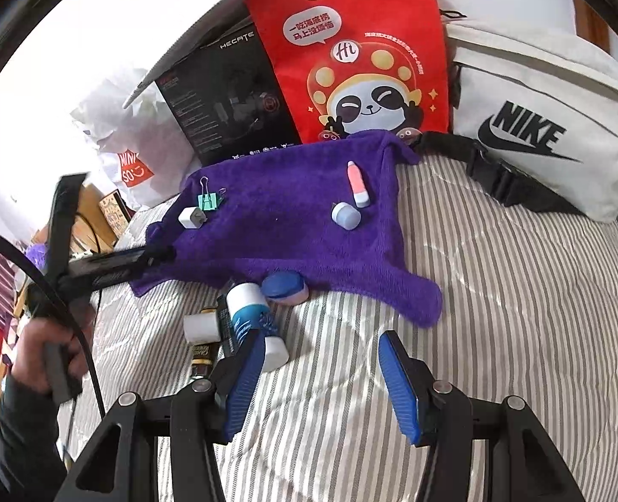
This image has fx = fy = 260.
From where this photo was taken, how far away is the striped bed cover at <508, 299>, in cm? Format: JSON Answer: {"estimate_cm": 17.2}
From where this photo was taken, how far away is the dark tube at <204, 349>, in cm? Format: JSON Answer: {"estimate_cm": 22.7}
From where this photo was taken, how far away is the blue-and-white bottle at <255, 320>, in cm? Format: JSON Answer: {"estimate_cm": 20.2}
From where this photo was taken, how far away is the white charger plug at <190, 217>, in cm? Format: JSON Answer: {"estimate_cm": 35.0}
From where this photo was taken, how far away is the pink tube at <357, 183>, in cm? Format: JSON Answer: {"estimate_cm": 29.5}
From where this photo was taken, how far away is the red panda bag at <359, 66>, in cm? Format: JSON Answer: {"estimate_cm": 26.9}
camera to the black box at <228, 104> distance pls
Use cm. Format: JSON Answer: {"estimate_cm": 36.2}
